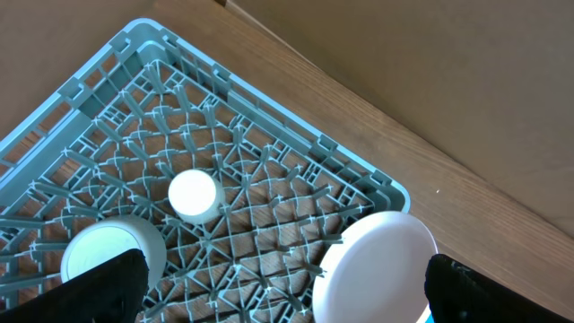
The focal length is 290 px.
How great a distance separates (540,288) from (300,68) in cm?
61.7

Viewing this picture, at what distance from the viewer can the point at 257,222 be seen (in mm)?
470

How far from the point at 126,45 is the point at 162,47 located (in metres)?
0.054

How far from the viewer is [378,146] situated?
56.0cm

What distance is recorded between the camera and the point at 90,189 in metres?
0.440

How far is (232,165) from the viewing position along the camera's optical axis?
0.481 metres

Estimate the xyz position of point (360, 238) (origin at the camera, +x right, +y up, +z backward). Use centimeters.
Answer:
(10.7, -11.0, -42.5)

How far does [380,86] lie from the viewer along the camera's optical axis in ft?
1.706

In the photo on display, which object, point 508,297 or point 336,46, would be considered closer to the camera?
point 508,297

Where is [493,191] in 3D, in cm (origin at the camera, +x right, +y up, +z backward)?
(41.1, -5.8, -57.6)

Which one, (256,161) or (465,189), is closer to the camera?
(256,161)

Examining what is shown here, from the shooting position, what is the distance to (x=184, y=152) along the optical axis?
47.7 cm

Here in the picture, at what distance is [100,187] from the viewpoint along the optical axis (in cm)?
44.3

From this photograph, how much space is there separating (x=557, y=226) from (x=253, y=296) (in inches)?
23.72

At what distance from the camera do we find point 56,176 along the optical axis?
442mm

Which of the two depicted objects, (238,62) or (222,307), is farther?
(238,62)

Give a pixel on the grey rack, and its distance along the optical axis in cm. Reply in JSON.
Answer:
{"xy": [268, 161], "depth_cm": 49.6}

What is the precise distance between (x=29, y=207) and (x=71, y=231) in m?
0.073
